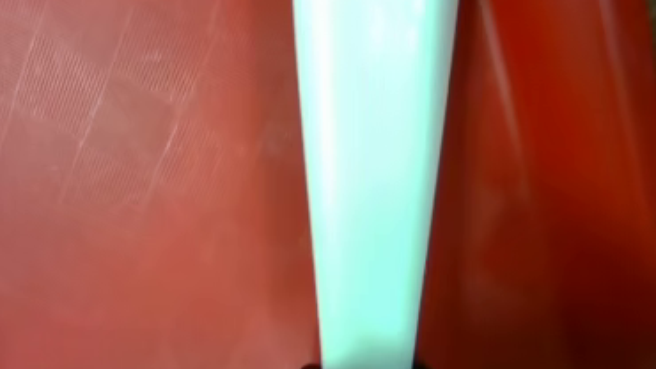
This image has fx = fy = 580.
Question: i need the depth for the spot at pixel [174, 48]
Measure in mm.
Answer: 86 mm

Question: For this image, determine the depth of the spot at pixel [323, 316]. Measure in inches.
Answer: 3.3 in

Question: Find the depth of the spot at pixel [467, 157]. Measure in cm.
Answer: 8.5 cm

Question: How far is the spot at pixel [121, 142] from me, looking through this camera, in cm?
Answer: 9.1 cm

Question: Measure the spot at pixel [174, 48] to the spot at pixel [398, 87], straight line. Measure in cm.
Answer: 3.5 cm

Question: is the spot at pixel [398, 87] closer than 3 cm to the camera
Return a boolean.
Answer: false

